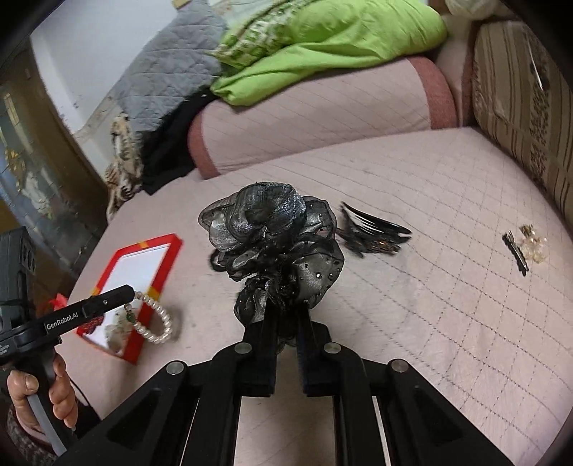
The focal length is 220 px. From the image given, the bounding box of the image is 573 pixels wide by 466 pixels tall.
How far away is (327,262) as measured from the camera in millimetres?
117

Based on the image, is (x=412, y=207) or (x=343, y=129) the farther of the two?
(x=343, y=129)

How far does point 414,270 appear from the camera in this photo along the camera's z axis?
21.5 centimetres

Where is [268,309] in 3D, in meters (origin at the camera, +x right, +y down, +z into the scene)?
(-0.007, 0.031, 0.106)

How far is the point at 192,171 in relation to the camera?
71.1 cm

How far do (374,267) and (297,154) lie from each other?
0.373 metres

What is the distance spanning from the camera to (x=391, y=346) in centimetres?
17.5

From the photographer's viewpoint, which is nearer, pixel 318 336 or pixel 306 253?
pixel 318 336

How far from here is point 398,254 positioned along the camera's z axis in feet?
0.777

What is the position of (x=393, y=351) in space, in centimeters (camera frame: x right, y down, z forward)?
(10.4, 9.8, 17.1)

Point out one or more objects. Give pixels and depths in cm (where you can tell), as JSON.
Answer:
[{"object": "quilted pink bedcover", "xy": [412, 294], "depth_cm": 19.9}, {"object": "round-beaded pearl bracelet", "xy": [152, 319]}]

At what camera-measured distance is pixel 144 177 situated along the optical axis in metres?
0.768

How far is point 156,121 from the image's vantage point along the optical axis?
24.99 inches

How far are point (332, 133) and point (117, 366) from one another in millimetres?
679

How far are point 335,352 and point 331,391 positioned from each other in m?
0.015

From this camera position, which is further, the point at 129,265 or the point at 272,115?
the point at 272,115

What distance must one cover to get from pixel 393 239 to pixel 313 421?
20.5 centimetres

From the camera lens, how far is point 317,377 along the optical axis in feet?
0.216
